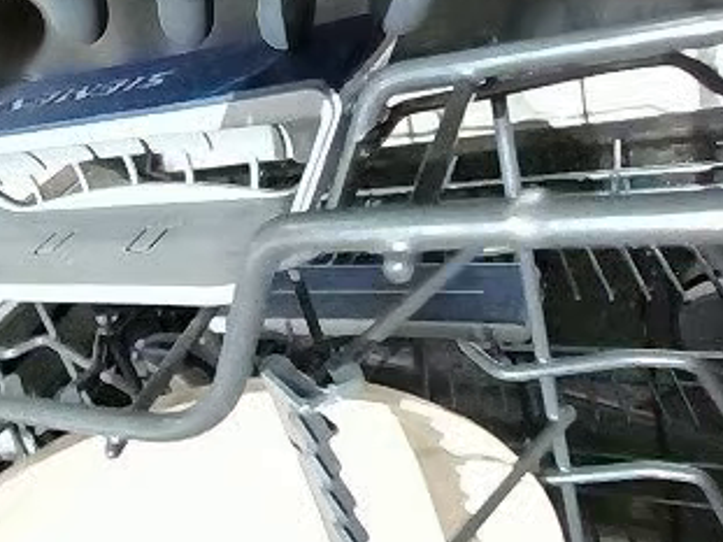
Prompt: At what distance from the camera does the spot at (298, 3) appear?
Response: 17.7 cm

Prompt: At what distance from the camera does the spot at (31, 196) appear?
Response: 24.3 cm

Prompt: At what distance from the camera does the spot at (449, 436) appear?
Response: 24.8 cm

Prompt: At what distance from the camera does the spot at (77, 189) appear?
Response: 23.8 cm

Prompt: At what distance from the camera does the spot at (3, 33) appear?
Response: 5.2 cm

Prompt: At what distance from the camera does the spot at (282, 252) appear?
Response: 11.7 cm

